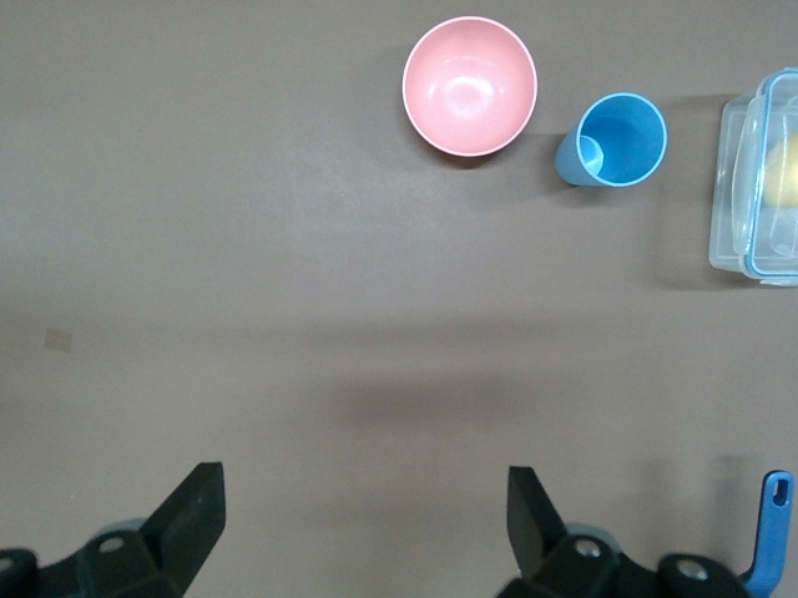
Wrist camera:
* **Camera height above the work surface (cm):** 55.2
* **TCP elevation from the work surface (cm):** 39.6
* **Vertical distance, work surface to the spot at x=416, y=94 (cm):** 2.4
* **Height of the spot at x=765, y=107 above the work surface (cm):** 7.8
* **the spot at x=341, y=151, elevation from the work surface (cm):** 0.0
